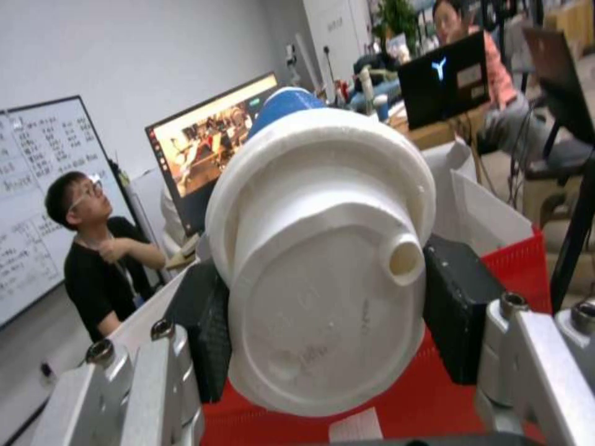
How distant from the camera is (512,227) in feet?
0.88

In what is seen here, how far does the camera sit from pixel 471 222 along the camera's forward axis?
1.042 ft
